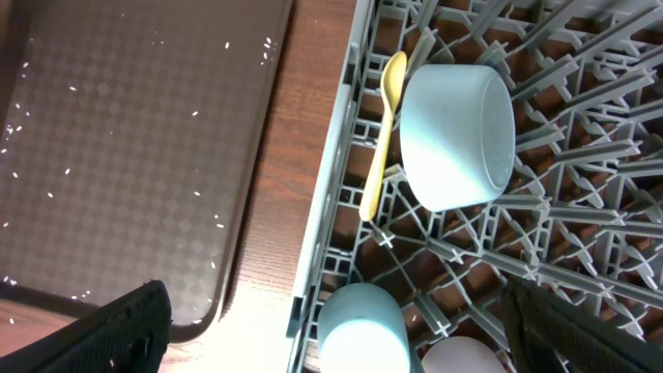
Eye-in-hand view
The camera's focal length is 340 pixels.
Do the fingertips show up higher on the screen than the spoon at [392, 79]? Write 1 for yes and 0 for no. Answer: 0.
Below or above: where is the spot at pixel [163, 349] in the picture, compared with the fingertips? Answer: Below.
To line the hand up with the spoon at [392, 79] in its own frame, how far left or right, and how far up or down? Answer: Right 0.057m / up 0.031m.
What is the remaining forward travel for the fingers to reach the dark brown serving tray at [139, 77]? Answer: 0.301m.
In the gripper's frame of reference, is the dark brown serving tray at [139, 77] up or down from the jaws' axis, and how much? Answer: Up 0.028m.
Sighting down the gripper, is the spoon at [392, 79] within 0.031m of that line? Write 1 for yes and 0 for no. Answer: 0
